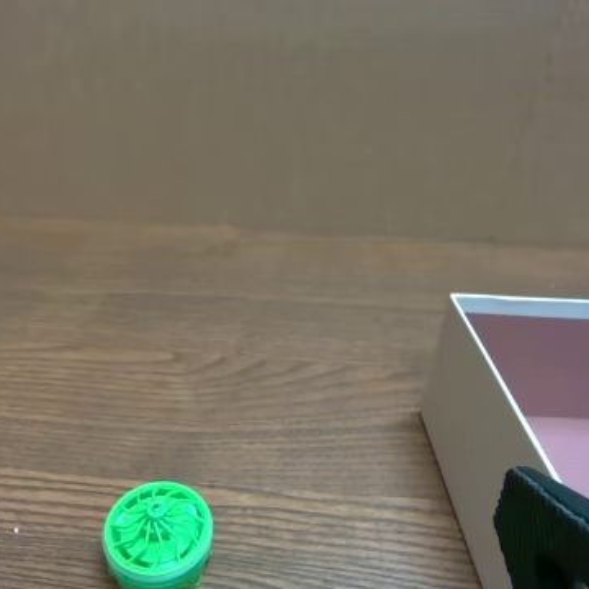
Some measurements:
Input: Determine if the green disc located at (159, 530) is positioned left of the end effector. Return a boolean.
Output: True
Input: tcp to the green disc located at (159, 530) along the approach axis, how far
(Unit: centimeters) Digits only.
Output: 9.9
